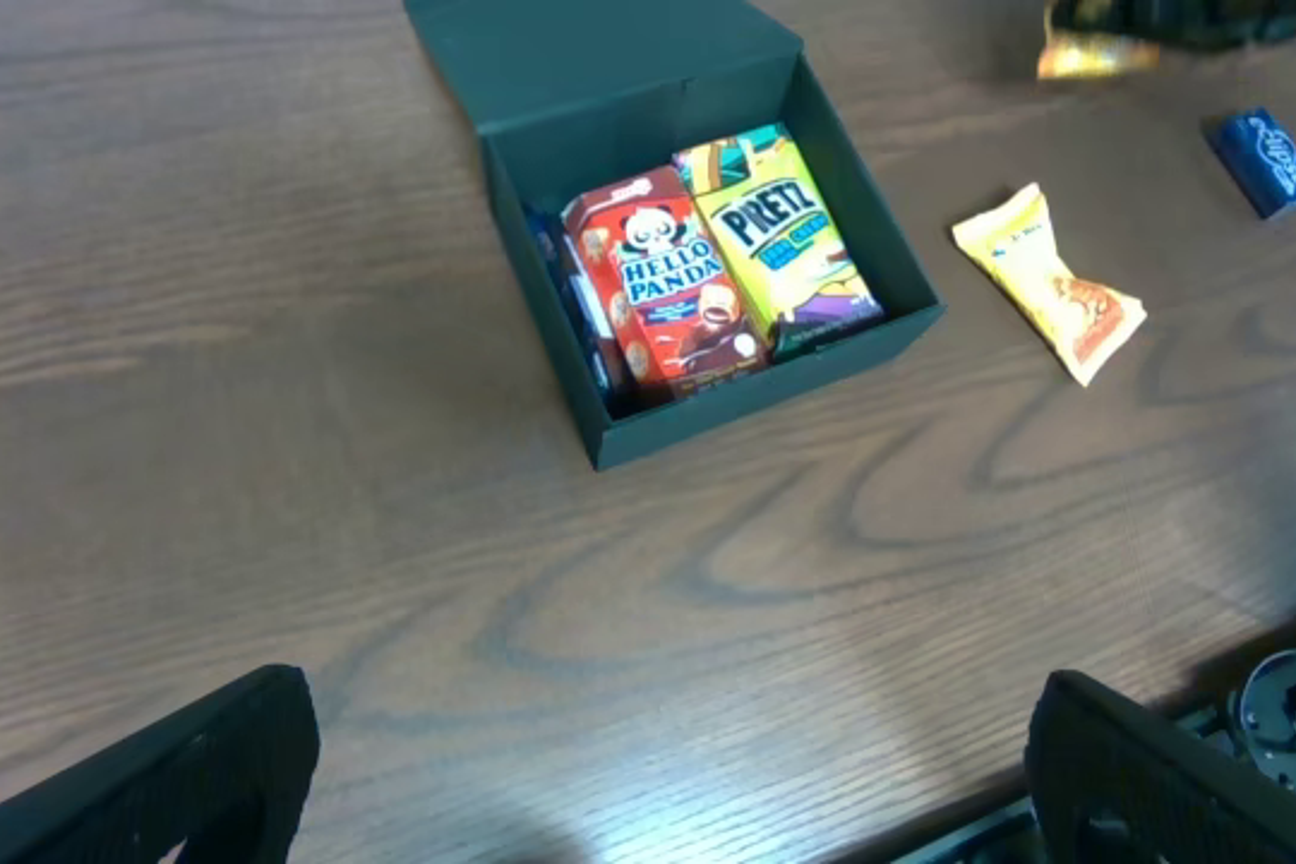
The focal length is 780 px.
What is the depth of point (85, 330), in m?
0.439
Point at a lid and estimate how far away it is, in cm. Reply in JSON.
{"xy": [534, 58], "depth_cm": 45.1}
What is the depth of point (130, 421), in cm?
42.7
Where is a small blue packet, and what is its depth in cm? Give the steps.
Pixel: (1266, 164)
Edge pixels: (1233, 116), (1295, 205)
Size in the image = sqrt((1295 - 1233)^2 + (205 - 116)^2) = 108 px
Real size ≈ 7.8 cm
Depth = focal length * real size / size in the image = 780 * 7.8 / 108 = 56.3 cm
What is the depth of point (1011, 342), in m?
0.507
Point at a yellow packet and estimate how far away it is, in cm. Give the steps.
Pixel: (1083, 315)
Edge pixels: (993, 210), (1115, 348)
Size in the image = sqrt((1115 - 993)^2 + (348 - 210)^2) = 184 px
Real size ≈ 11.9 cm
Depth = focal length * real size / size in the image = 780 * 11.9 / 184 = 50.4 cm
